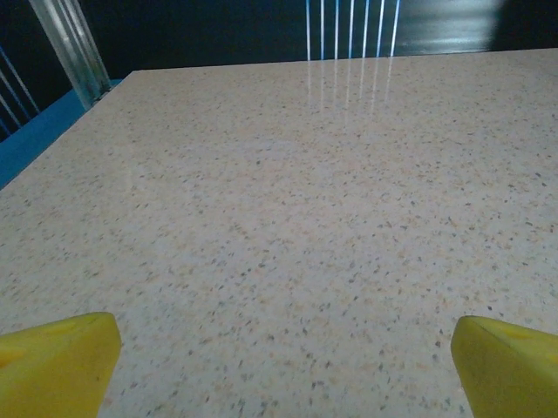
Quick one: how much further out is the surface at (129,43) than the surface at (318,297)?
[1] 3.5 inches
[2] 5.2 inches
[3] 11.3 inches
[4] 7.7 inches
3
